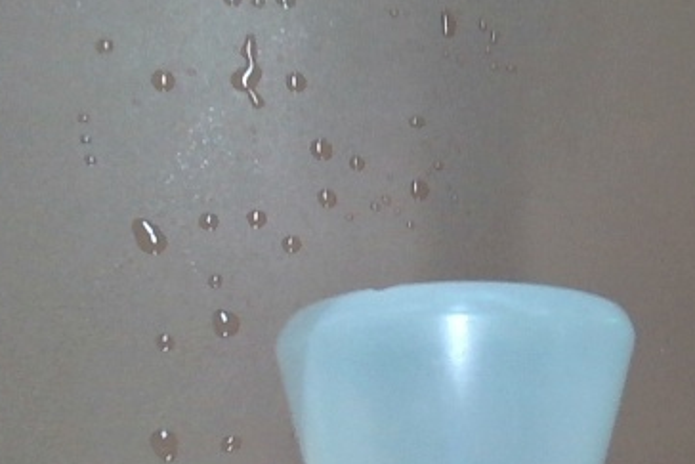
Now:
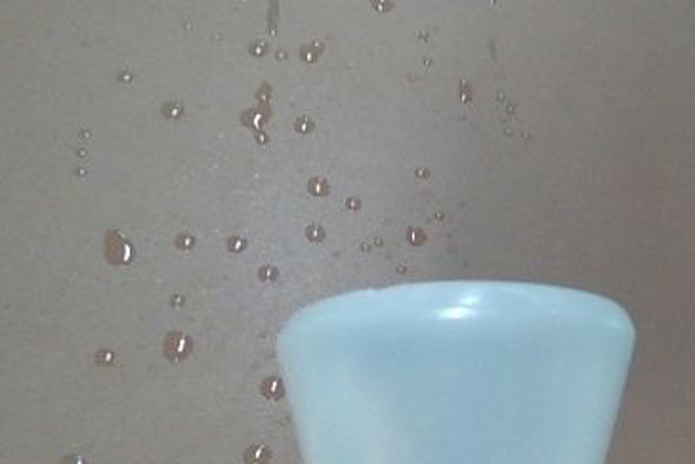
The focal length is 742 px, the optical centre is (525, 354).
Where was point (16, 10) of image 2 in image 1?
out of view
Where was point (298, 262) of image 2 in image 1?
[317, 229]
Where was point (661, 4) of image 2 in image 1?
out of view
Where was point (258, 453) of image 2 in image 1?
hidden
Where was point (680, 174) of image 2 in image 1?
[658, 94]
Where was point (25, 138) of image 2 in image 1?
[25, 129]
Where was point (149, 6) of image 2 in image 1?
out of view
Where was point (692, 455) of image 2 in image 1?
[669, 363]
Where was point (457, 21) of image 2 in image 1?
out of view
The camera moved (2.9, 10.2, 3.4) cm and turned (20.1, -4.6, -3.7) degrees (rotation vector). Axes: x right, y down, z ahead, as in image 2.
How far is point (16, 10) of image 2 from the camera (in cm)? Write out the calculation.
Match in image 1: out of view, so can't triangulate
Depth ≈ 33.8 cm
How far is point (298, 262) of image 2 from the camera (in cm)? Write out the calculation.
Match in image 1: (317, 229)
Lens distortion: small
With the camera's turn undone = (317, 229) rotated by (-20.1, 4.6, 3.7) degrees = (380, 481)
Disparity in y = 481 - 262 = 219 px
Pixels from centre = 481 - 354 = 127 px
Depth = (focal length * move down - pixels from centre * move ahead) / disparity = (742 * 10.2 - 127 * 3.4) / 219 = (7568.4 - 431.8) / 219 = 7136.6 / 219 = 32.6 cm
